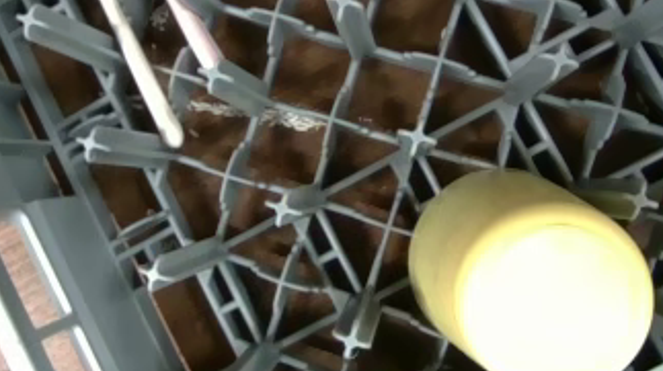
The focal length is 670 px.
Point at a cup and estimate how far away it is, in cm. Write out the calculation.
Location: (532, 277)
Edge pixels: (476, 362), (583, 202)
Apparent size = sqrt((583 - 476)^2 + (362 - 202)^2) = 192 px
Real size: about 5.8 cm
Depth = focal length * real size / apparent size = 670 * 5.8 / 192 = 20.2 cm
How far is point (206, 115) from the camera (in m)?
0.329
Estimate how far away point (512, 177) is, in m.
0.253
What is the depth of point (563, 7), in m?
0.290
